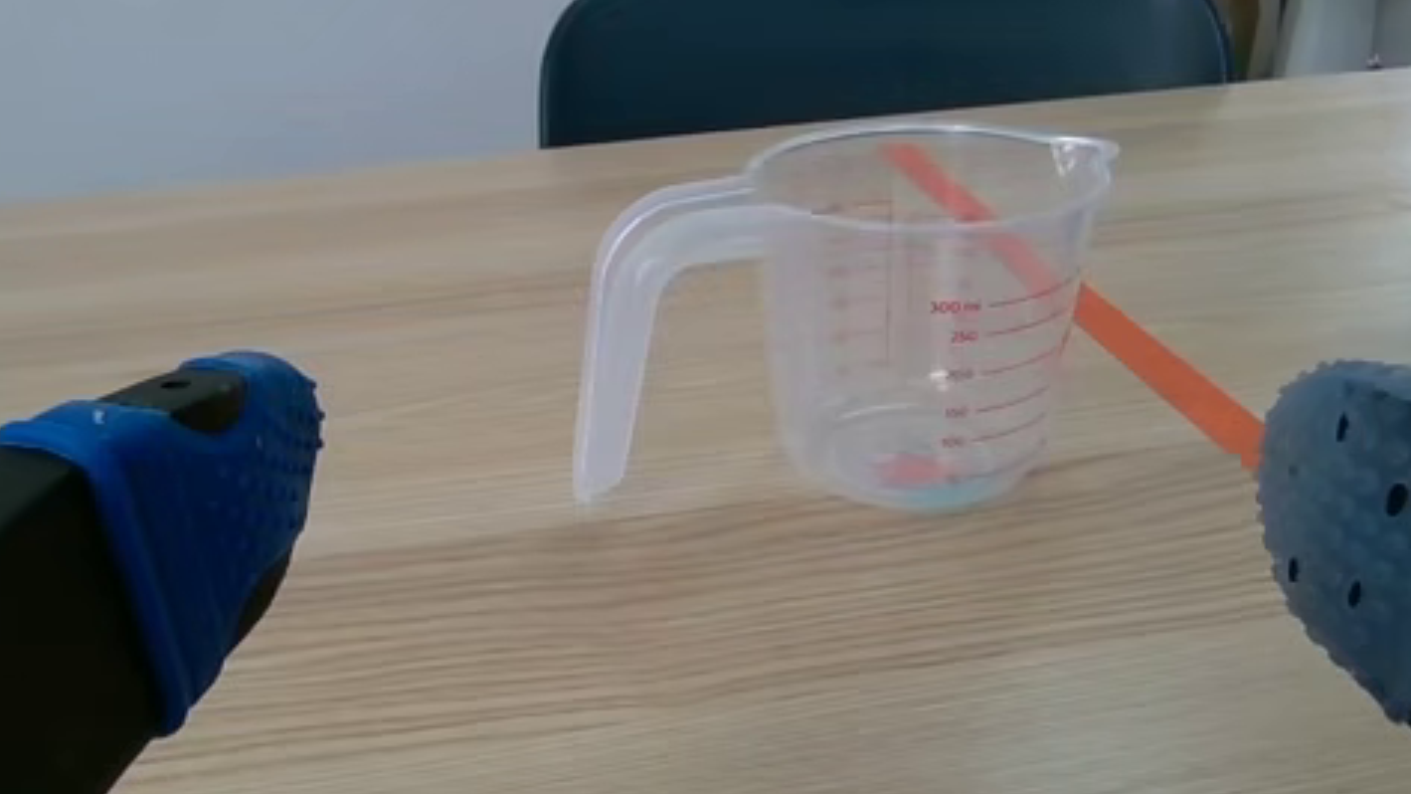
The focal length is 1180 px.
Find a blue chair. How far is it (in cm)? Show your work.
Location: (875, 37)
Opposite edges: (540, 65), (1211, 1)
Size in the image = √((1211 − 540)² + (65 − 1)²) = 674 px
Actual size ≈ 42.9 cm
Depth = focal length × actual size ÷ size in the image = 1180 × 42.9 ÷ 674 = 75.1 cm
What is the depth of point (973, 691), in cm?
26.0
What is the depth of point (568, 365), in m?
0.419
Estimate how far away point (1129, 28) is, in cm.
74.9
